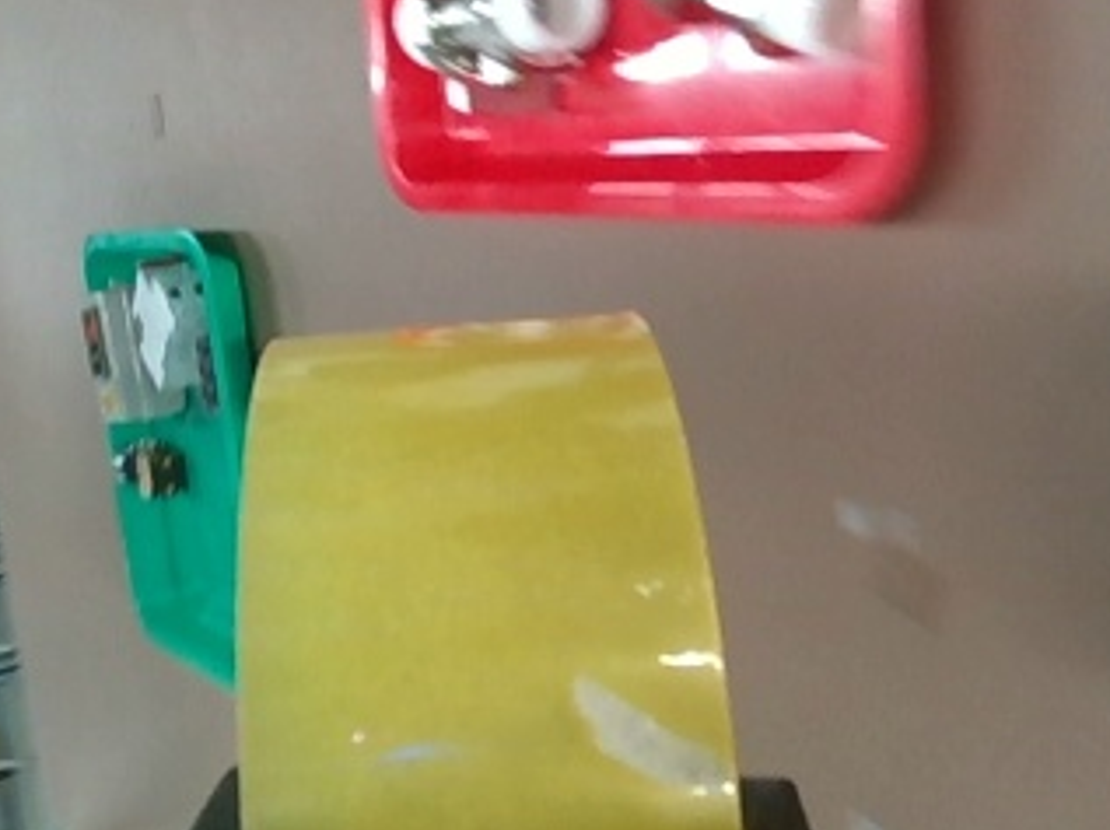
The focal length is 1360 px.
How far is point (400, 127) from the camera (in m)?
0.659
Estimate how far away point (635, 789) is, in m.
0.133
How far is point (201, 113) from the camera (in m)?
0.909
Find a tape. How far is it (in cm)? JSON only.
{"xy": [488, 733], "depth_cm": 13.3}
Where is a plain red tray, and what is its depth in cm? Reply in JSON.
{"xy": [677, 120], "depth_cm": 53.1}
